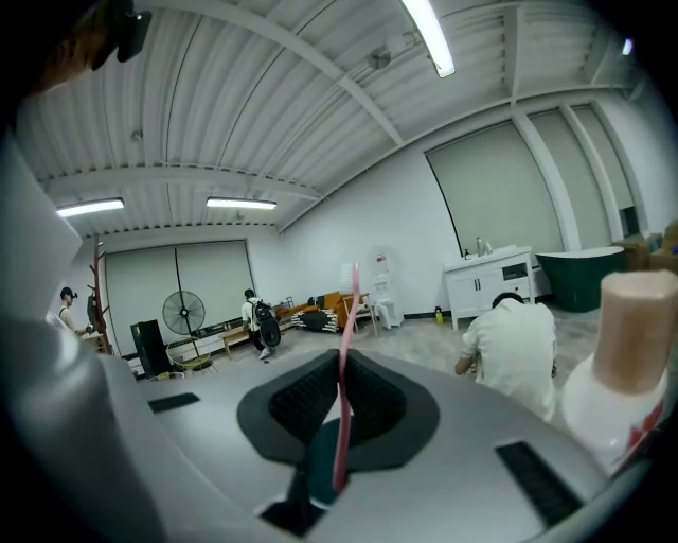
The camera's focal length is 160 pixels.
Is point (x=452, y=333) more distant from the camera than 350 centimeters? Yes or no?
no
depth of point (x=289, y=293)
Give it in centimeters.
441.9 centimeters
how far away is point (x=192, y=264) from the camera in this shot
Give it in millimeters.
2895 millimeters
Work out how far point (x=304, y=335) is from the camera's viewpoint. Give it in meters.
3.012 meters
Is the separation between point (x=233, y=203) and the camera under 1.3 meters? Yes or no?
no
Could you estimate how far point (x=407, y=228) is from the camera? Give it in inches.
93.8 inches
